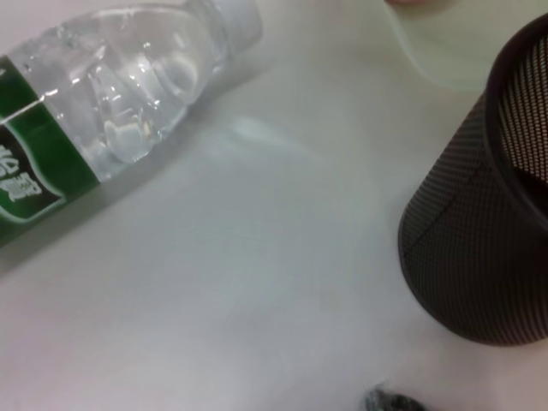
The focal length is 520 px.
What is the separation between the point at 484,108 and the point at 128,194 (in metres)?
0.156

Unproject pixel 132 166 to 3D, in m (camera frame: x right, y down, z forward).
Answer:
(-0.067, -0.018, 0.237)

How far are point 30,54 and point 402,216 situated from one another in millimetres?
159

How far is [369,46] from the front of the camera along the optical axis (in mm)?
266

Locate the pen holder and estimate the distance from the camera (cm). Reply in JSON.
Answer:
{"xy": [488, 232], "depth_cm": 14.2}

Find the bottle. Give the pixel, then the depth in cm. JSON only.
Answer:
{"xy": [104, 103], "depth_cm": 19.6}

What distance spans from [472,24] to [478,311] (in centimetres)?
16.2

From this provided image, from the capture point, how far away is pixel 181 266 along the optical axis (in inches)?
8.60

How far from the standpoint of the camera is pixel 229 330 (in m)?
0.208

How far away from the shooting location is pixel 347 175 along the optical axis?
23.7 centimetres

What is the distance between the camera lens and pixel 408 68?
0.854 ft

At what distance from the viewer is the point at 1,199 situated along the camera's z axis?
0.182 metres

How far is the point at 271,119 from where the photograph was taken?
0.248 meters

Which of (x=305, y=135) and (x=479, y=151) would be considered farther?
(x=305, y=135)

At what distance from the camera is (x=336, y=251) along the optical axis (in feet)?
0.730

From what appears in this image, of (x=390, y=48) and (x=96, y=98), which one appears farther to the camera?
(x=390, y=48)

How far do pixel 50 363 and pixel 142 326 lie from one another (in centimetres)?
3.7

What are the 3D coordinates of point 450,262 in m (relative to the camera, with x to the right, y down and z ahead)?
(0.057, 0.018, 0.172)

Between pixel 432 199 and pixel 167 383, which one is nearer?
pixel 432 199
